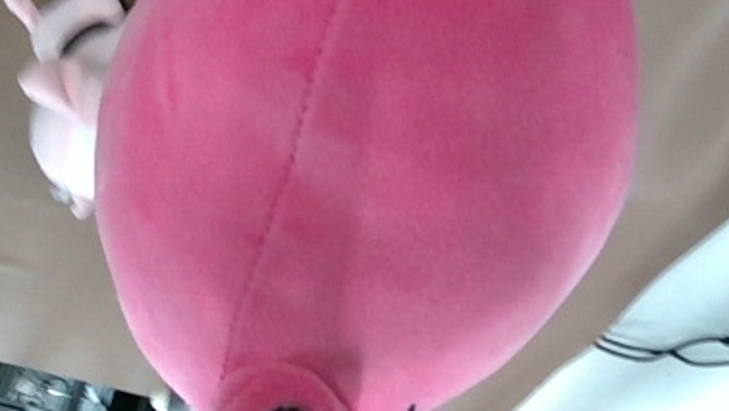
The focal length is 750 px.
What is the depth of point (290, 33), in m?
0.167
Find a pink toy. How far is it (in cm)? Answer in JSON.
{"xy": [365, 145], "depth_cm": 16.1}
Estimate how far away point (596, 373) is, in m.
1.059
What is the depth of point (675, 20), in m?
0.517
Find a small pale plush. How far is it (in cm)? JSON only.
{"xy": [78, 29], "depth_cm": 58.7}
